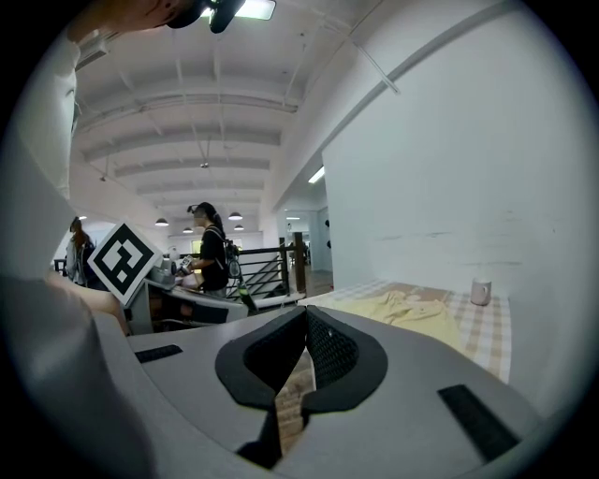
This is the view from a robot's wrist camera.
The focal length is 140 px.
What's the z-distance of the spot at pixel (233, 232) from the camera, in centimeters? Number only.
541.5
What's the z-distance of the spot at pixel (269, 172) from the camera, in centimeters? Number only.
437.9
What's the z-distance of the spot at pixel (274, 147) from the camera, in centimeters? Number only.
330.4
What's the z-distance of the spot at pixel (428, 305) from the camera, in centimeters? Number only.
43.2
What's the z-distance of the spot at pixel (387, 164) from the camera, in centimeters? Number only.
79.0
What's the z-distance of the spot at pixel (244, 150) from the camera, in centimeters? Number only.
326.9
